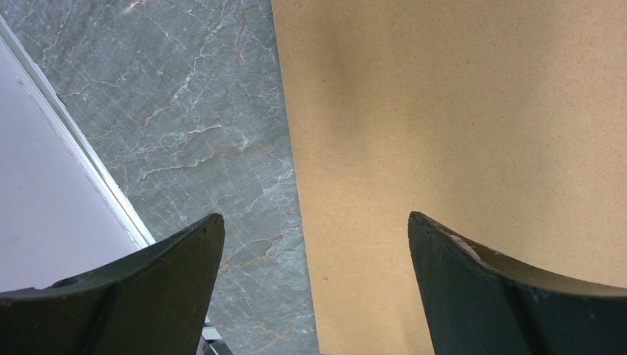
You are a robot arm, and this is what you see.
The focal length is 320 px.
Q: Is the brown backing board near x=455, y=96 to the gripper's left or to its right?
A: right
Q: how far in front of the tool tip is the brown backing board, along the approach
Report lengths in mm. Roughly is fine.
A: 66 mm
